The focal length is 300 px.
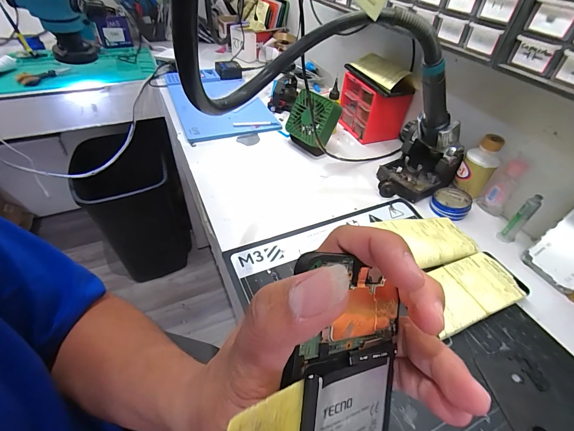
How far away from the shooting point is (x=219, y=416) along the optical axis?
0.126 m

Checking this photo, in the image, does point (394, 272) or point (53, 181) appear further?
point (53, 181)

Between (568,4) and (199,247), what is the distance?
52.45 inches

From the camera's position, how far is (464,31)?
39.3 centimetres

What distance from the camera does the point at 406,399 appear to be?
1.019 ft

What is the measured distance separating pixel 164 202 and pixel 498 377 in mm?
1162

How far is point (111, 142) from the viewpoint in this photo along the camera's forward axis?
3.622ft

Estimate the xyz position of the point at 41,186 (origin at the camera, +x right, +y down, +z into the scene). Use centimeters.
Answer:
(-71.5, -8.5, 87.3)

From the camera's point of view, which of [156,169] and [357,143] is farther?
[156,169]

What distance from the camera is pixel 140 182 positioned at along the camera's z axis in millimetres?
1080

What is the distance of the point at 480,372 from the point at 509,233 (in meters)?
0.245

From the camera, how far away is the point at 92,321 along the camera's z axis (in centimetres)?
26.1

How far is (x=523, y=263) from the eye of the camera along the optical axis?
0.450 meters

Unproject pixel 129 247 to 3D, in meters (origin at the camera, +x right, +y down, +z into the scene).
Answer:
(-0.639, 0.129, 1.210)

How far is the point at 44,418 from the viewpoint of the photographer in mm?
204

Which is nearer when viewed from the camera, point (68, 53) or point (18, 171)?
point (68, 53)

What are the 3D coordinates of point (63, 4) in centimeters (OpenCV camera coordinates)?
(-46.2, -43.6, 61.8)

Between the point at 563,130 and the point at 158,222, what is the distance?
126.3 centimetres

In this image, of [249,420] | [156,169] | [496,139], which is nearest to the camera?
[249,420]

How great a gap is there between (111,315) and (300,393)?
0.732 feet

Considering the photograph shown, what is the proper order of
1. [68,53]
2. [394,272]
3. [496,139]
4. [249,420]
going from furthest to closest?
[68,53], [496,139], [394,272], [249,420]

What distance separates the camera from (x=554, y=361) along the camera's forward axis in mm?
345

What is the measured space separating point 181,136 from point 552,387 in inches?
28.06
